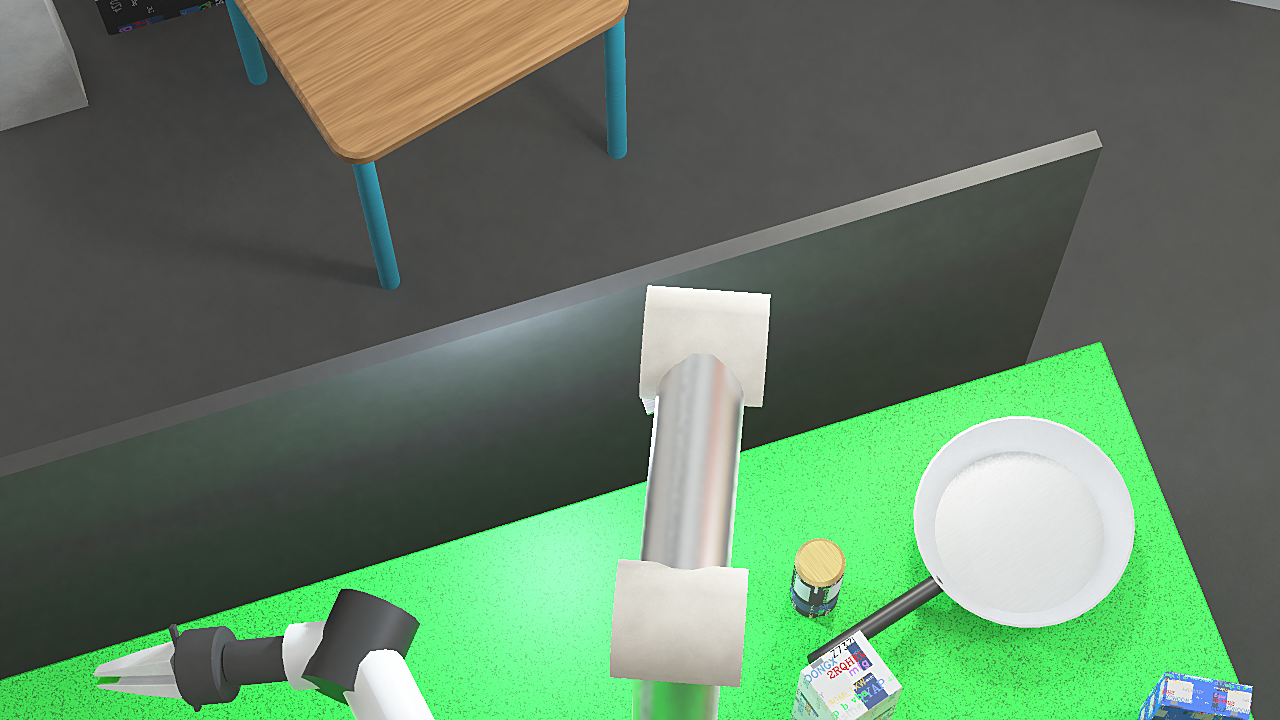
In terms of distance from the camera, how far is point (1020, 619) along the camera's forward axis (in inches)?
120.20

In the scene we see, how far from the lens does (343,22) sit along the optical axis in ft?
11.964

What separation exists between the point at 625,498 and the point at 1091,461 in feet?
1.686

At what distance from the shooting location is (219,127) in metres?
4.102

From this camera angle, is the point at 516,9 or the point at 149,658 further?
the point at 516,9

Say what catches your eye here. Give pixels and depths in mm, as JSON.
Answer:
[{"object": "can", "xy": [817, 578], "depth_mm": 2958}]

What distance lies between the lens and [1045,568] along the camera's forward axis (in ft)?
10.158

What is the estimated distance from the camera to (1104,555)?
3096mm

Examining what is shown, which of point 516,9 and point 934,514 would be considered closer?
point 934,514

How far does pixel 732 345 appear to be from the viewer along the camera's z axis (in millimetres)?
2549

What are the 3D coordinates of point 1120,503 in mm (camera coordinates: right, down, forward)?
(524, 157, 3091)

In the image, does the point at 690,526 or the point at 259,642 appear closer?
the point at 690,526

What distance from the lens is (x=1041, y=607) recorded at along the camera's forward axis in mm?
3081

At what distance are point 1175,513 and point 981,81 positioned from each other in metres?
0.700

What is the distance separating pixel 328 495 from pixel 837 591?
616mm

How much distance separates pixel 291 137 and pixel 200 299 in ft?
0.912

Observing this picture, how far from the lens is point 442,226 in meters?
4.046

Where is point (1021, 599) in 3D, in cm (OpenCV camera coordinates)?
(41.5, 26.1, 308.4)
